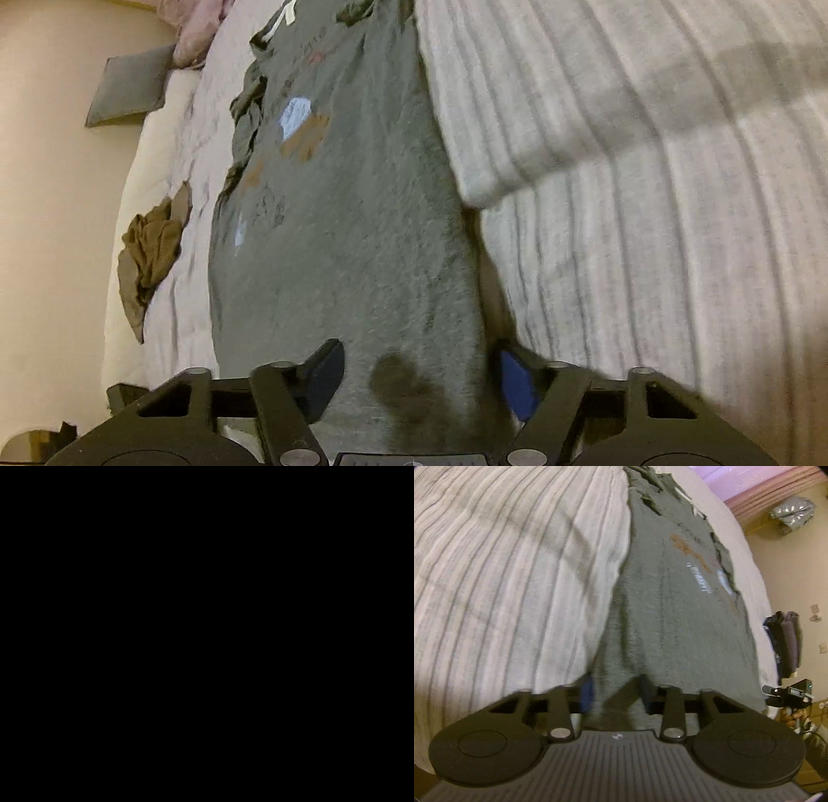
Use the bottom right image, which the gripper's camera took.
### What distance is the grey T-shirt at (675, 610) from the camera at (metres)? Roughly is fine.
It's roughly 0.20 m from the lens.

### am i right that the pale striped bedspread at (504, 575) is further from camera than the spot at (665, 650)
Nope.

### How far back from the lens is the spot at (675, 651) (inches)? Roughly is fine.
The depth is 7 in.

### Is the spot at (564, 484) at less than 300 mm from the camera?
Yep.

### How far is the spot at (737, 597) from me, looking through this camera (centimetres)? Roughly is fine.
Its depth is about 41 cm.

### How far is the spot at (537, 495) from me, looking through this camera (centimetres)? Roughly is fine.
12 cm, roughly.

